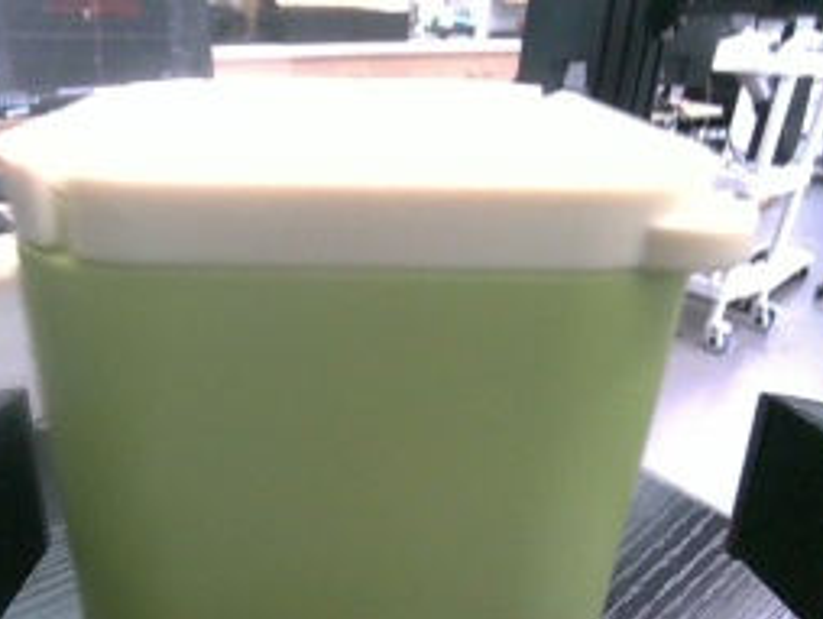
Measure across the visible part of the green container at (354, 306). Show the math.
Real size ≈ 5.3 cm
Edge pixels: (43, 388), (656, 388)
Apparent size = 656 − 43 = 613 px
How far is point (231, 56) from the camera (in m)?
2.29
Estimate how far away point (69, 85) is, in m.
1.41
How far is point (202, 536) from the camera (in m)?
0.06
